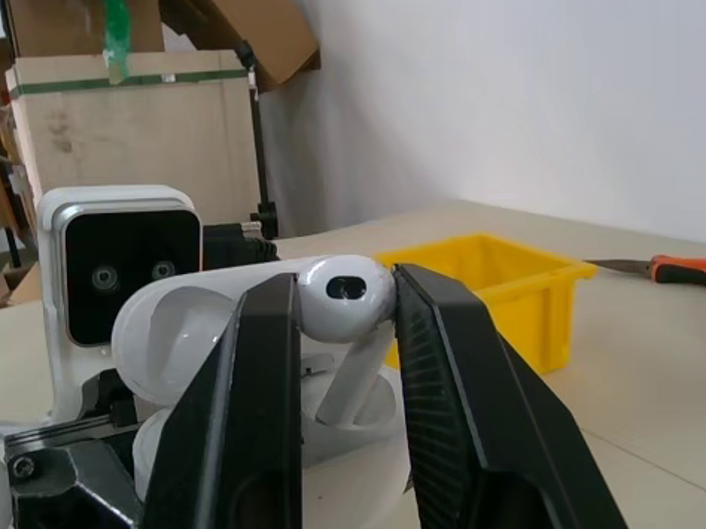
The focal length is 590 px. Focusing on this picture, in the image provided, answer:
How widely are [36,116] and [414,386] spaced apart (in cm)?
97.6

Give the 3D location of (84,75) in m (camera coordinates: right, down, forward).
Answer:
(-0.431, -0.304, 0.908)

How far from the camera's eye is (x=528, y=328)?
40.6 centimetres

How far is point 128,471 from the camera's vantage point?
125 mm

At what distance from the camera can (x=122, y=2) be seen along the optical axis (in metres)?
0.934

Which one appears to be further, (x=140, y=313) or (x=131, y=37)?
(x=131, y=37)

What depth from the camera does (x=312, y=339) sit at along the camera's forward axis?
9.7 cm

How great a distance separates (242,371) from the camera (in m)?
0.067

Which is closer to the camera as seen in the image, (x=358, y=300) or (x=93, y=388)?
(x=358, y=300)

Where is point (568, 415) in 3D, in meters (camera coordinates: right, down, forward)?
(0.024, 0.017, 0.066)

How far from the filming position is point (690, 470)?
0.339 metres

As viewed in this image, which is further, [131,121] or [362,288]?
[131,121]

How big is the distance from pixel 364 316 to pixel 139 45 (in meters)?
1.017

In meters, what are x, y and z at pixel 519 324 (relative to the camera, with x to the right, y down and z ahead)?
(0.111, 0.040, 0.401)

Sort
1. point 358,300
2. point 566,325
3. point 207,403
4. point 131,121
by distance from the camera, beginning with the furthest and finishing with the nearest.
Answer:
point 131,121
point 566,325
point 358,300
point 207,403

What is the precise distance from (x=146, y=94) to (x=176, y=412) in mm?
1005

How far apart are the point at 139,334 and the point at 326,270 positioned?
0.042 m

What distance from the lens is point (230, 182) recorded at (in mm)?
1075

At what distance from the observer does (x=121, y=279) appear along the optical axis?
0.169m

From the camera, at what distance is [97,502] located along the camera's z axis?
114mm

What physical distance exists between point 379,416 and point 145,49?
1013 millimetres

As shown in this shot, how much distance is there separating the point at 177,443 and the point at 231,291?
53 millimetres

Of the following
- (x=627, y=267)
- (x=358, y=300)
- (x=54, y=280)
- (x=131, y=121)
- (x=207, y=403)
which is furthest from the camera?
(x=131, y=121)
